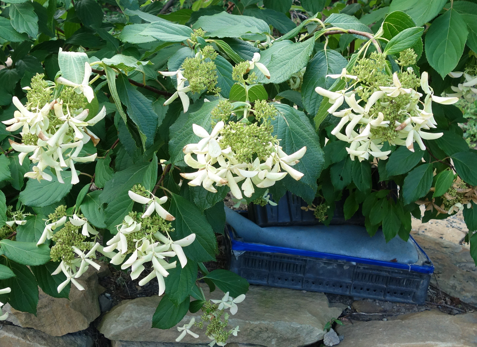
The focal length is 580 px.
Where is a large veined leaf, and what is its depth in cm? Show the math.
Pixel: (295, 141)
Opposite edges: (286, 104), (312, 199)
Size in pixels = sqrt((312 - 286)^2 + (199 - 104)^2) = 98 px
Real size ≈ 14.1 cm
Distance = focal length * real size / size in pixels = 580 * 14.1 / 98 = 83.4 cm
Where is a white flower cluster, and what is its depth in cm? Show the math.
Pixel: (376, 119)
Opposite edges: (328, 112), (457, 100)
Size in pixels = sqrt((457 - 328)^2 + (112 - 100)^2) = 130 px
Real size ≈ 17.1 cm
Distance = focal length * real size / size in pixels = 580 * 17.1 / 130 = 76.3 cm
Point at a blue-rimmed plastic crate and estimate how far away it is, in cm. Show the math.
Pixel: (329, 265)
Opposite edges: (227, 246), (429, 279)
Size in pixels = sqrt((429 - 227)^2 + (279 - 246)^2) = 205 px
Real size ≈ 64.7 cm
Distance = focal length * real size / size in pixels = 580 * 64.7 / 205 = 183.1 cm
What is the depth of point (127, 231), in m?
0.820
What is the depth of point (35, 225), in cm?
109.7
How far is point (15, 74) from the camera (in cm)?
126.8
